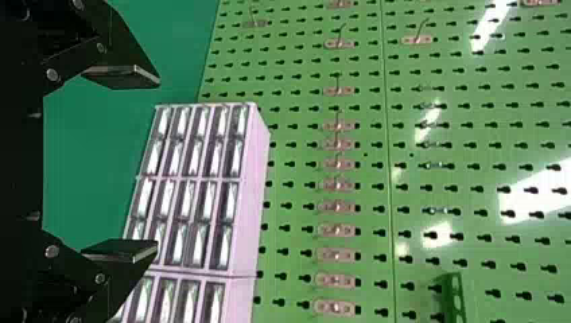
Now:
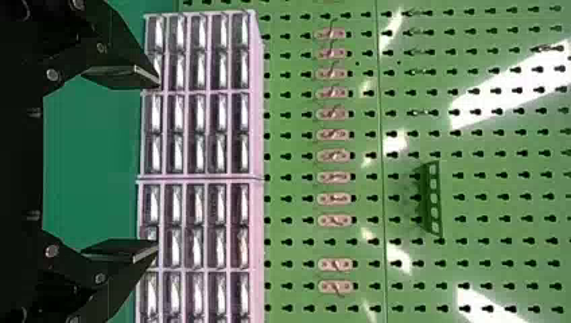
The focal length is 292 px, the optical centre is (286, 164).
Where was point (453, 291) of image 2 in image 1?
out of view
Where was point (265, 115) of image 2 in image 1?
[265, 204]
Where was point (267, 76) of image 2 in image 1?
[271, 164]
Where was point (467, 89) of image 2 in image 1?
[495, 187]
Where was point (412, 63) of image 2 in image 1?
[426, 156]
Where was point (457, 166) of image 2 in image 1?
[490, 280]
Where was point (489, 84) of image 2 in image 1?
[522, 182]
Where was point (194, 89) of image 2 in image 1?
[186, 175]
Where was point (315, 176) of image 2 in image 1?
[314, 278]
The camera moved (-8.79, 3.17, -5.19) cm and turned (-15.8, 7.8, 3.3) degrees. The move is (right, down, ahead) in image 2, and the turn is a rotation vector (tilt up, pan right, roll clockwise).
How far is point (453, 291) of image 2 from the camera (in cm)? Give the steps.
In image 1: out of view, so can't triangulate
Depth ≈ 64.4 cm
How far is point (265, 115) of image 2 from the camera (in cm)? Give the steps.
In image 1: (265, 204)
Lens distortion: small
With the camera's turn undone = (265, 204) rotated by (15.8, -7.8, -3.3) degrees = (224, 125)
Disparity in x = 224 - 265 = -41 px
Pixels from centre = 224 - 286 = -62 px
Depth = (focal length · move right - pixels from centre · move ahead) / disparity = (292 · (-8.79) - (-62) · (-5.19)) / (-41) = (-2566.68 - 321.78) / (-41) = -2888.46 / (-41) = 70.5 cm
